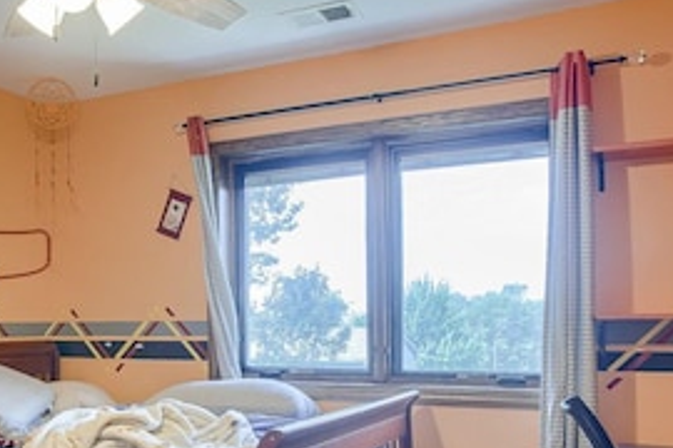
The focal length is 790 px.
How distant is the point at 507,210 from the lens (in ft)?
12.6

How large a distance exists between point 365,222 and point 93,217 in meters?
1.58

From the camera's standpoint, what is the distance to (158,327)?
4249 millimetres

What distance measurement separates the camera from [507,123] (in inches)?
149

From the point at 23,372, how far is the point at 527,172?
2.72m

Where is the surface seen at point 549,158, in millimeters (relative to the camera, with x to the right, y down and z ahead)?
(853, -250, 3615)

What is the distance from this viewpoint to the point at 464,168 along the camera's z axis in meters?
3.93

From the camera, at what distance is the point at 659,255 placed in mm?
3505

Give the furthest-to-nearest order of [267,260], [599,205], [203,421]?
[267,260]
[599,205]
[203,421]

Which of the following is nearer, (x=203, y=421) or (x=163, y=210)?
(x=203, y=421)

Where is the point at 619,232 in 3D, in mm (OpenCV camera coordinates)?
(1121, 61, 3556)

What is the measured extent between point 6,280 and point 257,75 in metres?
1.76

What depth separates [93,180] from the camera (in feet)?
14.7

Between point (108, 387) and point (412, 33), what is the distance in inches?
95.4

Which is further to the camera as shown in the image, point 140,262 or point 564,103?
point 140,262

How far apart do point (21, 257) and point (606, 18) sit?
309cm

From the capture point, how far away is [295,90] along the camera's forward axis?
4.14 metres

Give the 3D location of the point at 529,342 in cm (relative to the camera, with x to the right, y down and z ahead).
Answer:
(83, 54, 370)

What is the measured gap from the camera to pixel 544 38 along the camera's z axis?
376 centimetres

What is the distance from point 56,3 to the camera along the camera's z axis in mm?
2313

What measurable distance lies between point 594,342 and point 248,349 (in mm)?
1662

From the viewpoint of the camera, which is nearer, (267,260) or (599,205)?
(599,205)

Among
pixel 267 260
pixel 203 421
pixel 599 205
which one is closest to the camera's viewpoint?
pixel 203 421
